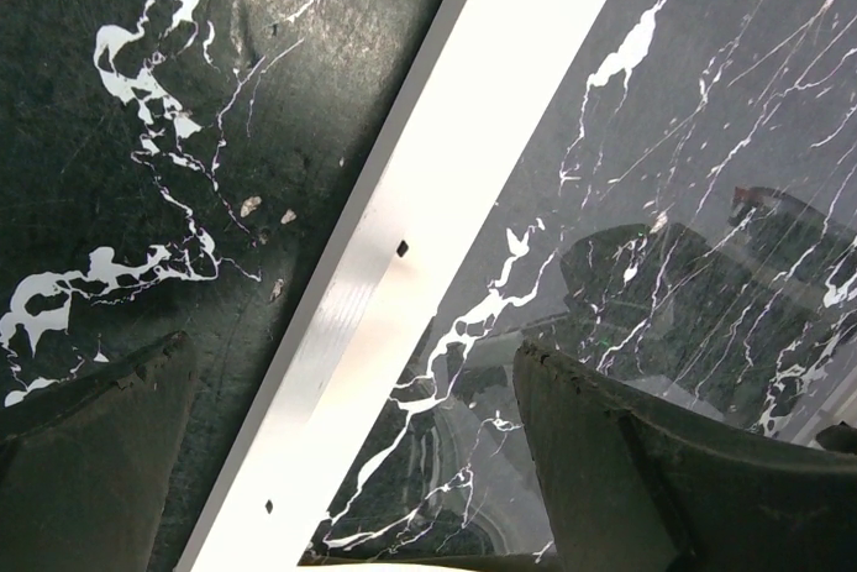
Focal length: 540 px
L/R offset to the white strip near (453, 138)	29 mm right.
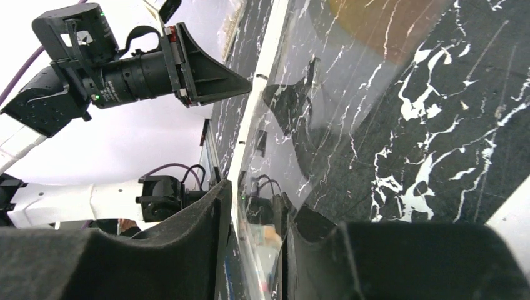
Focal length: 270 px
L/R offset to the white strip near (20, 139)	309 mm left.
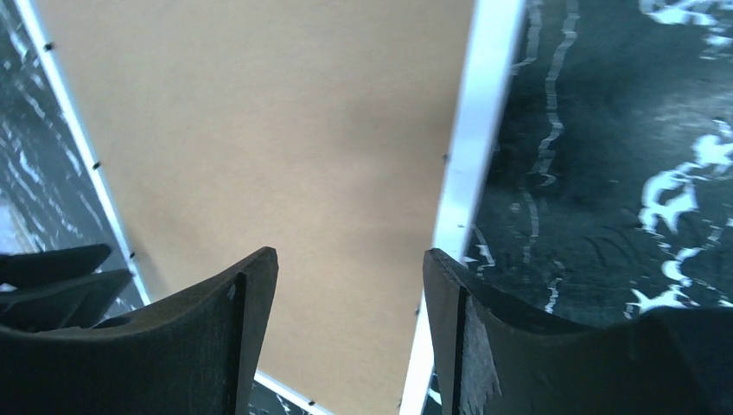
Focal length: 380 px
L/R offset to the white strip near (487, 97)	56 mm right.
